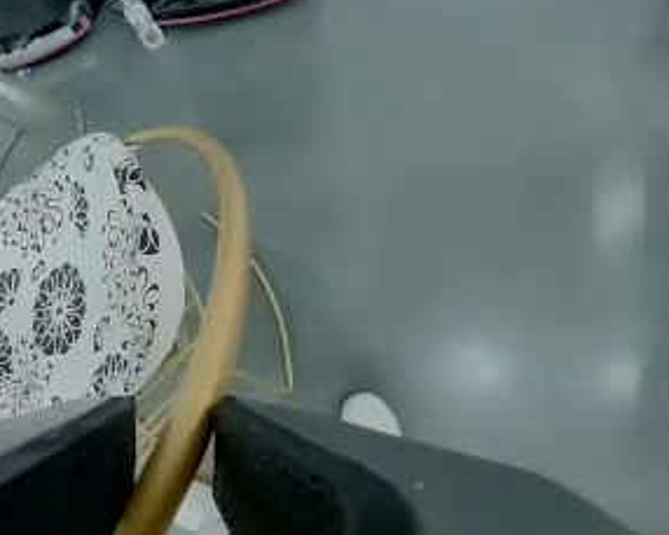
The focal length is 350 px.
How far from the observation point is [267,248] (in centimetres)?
82.6

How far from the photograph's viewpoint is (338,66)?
0.928 meters

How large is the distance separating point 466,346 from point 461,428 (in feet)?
0.539

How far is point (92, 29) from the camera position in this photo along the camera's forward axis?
99.6 centimetres

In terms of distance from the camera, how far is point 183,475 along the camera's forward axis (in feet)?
0.294

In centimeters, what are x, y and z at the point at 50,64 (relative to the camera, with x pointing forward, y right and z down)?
(97.0, -108.9, -85.5)

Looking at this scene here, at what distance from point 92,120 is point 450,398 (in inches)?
50.17

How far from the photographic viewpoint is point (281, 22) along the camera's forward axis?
0.964 meters

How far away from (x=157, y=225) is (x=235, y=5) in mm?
1013

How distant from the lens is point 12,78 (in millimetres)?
967

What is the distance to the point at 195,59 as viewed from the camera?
37.20 inches

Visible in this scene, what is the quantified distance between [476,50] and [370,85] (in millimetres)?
326

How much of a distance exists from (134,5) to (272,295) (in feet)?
3.246

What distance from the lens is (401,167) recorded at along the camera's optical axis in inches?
34.31

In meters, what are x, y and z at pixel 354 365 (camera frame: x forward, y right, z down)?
(0.775, 0.047, 0.204)

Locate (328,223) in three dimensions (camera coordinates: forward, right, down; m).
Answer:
(0.842, -0.011, -0.102)

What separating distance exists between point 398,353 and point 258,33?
971 mm

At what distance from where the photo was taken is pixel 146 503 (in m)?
0.081
